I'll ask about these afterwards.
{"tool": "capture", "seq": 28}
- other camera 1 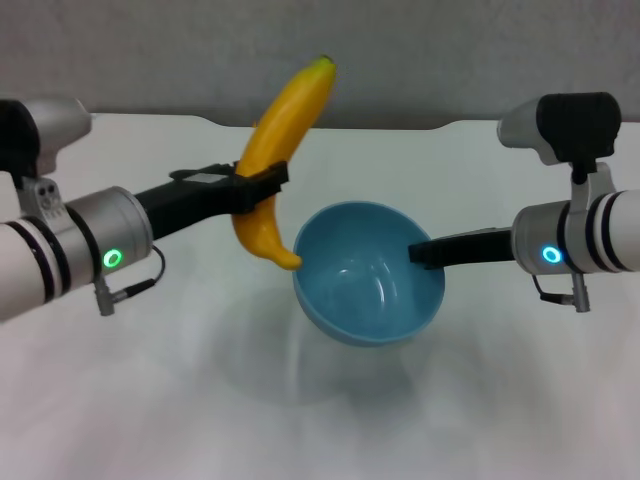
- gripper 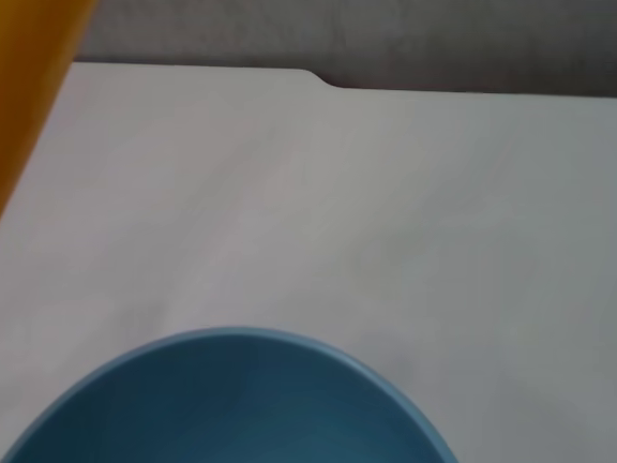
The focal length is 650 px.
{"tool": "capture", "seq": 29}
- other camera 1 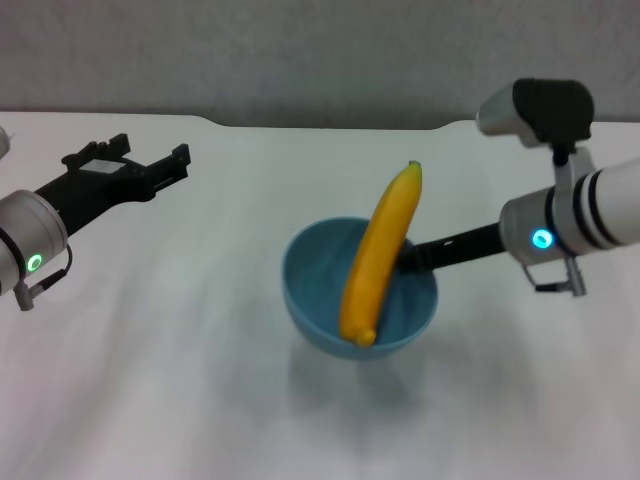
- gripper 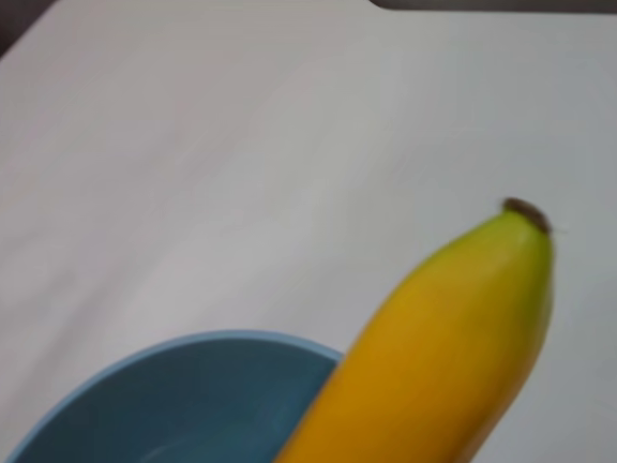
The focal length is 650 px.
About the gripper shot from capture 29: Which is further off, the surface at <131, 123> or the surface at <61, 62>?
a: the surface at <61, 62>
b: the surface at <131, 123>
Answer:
a
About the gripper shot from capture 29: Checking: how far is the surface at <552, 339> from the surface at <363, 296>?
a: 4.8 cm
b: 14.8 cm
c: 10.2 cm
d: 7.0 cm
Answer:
c
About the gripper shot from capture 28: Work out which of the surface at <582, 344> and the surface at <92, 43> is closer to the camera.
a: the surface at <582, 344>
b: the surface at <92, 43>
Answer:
a
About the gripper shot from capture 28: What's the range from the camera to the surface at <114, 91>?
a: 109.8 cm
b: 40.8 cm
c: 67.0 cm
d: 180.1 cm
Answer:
c
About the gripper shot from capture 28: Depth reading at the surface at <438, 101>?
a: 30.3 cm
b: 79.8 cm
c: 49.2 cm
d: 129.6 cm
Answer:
c
